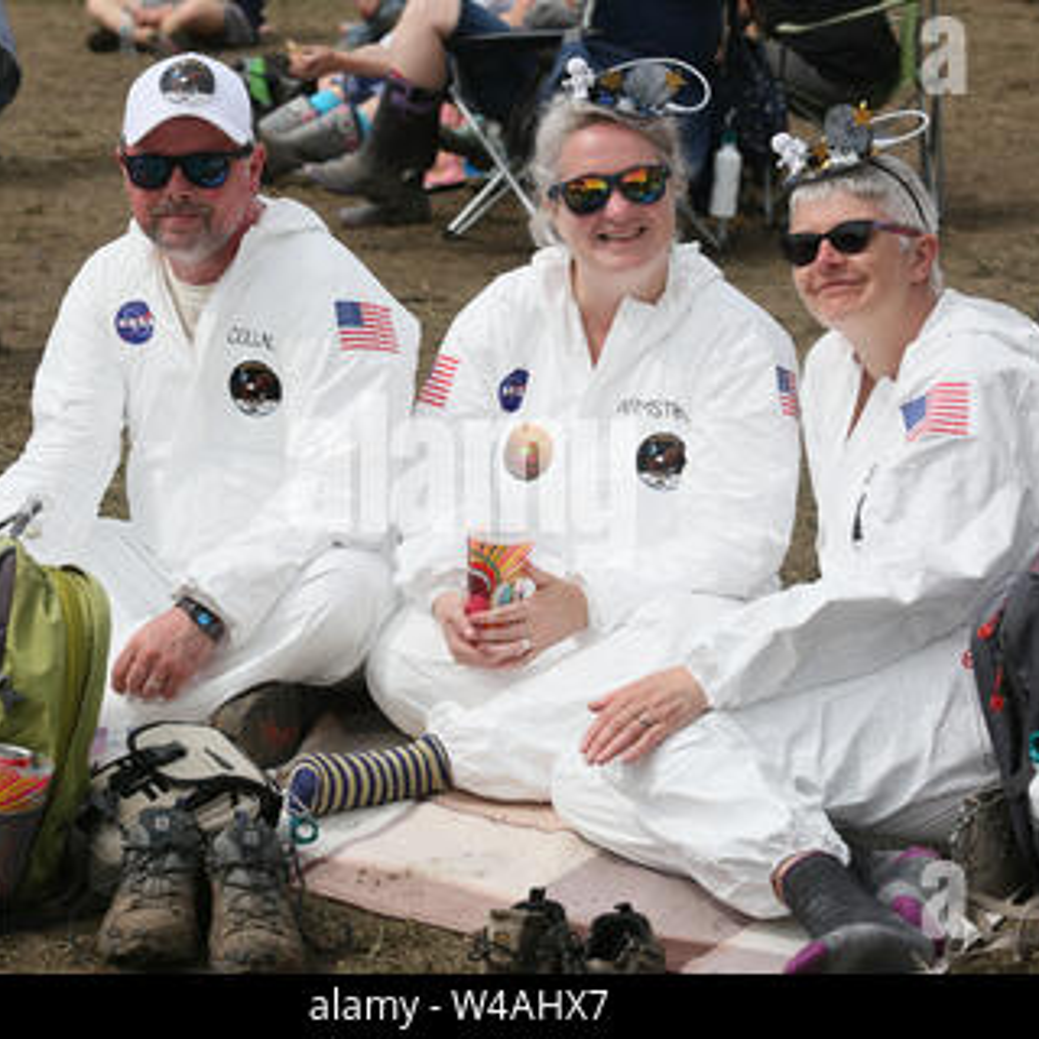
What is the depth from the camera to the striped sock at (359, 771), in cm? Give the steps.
Edge pixels: (284, 792), (449, 761)
Real size parallel to the image plane ≈ 31.6 cm
Apparent size = √((449 − 284)² + (792 − 761)²) = 168 px
Focal length ≈ 2250 px
Distance = focal length × real size / apparent size = 2250 × 31.6 / 168 = 423.2 cm
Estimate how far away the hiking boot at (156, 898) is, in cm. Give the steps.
Edge pixels: (153, 808), (148, 969)
Real size parallel to the image plane ≈ 26.3 cm
Apparent size = √((153 − 148)² + (969 − 808)²) = 161 px
Distance = focal length × real size / apparent size = 2250 × 26.3 / 161 = 367.5 cm
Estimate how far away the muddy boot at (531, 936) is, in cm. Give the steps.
Edge pixels: (468, 948), (582, 947)
Real size parallel to the image plane ≈ 17.8 cm
Apparent size = √((582 − 468)² + (948 − 947)²) = 114 px
Distance = focal length × real size / apparent size = 2250 × 17.8 / 114 = 351.3 cm
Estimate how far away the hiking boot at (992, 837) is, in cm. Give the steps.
Edge pixels: (984, 789), (1022, 899)
Real size parallel to the image plane ≈ 19.2 cm
Apparent size = √((1022 − 984)² + (899 − 789)²) = 116 px
Distance = focal length × real size / apparent size = 2250 × 19.2 / 116 = 372.4 cm
